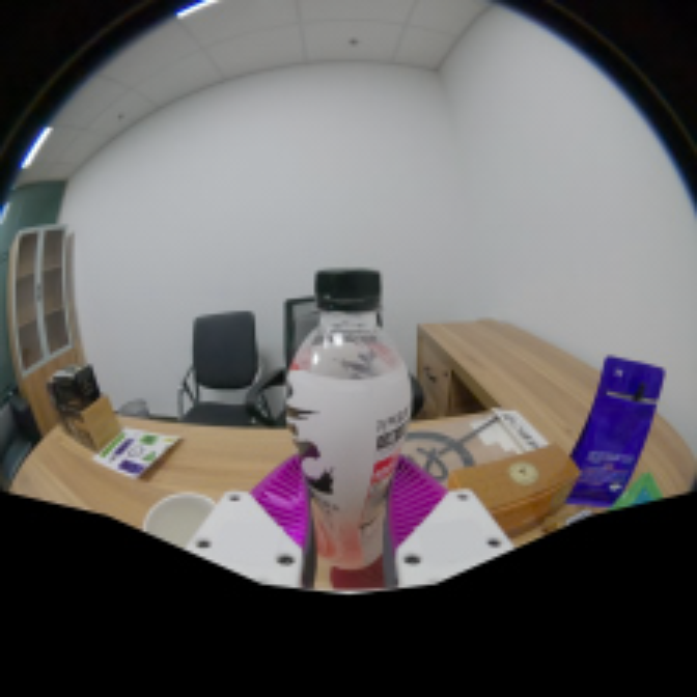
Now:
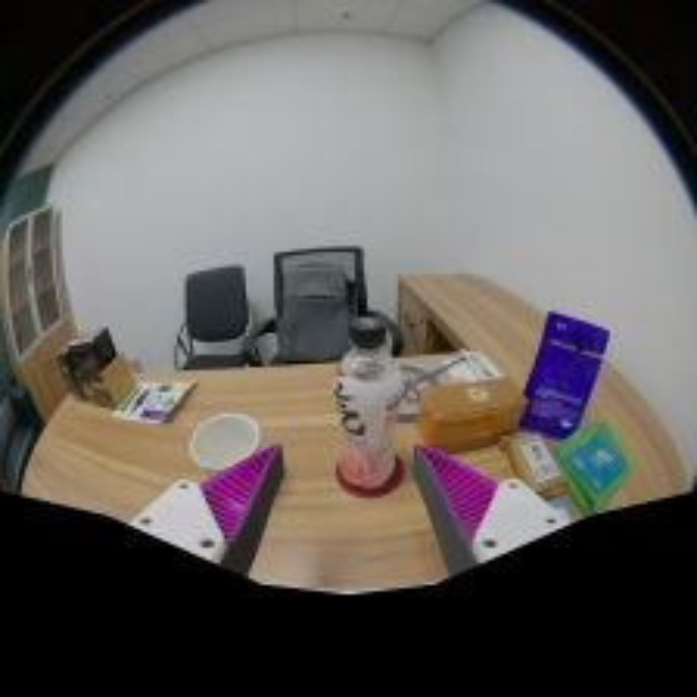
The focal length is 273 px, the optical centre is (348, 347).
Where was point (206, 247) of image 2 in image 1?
[217, 290]
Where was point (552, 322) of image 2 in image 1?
[609, 369]
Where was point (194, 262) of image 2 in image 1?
[203, 305]
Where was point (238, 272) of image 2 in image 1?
[247, 318]
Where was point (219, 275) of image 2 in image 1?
[227, 320]
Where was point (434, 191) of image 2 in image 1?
[452, 233]
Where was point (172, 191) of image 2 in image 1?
[184, 228]
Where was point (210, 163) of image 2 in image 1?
[221, 201]
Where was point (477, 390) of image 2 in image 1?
[522, 467]
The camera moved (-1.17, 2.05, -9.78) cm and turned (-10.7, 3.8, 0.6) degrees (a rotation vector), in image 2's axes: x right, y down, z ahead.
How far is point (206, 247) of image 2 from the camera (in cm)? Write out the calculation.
Same point in image 1: (217, 290)
Lens distortion: too large to triangulate
Depth ≈ 141.9 cm
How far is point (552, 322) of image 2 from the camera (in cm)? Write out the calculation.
Same point in image 1: (609, 369)
Lens distortion: too large to triangulate
Depth ≈ 31.1 cm
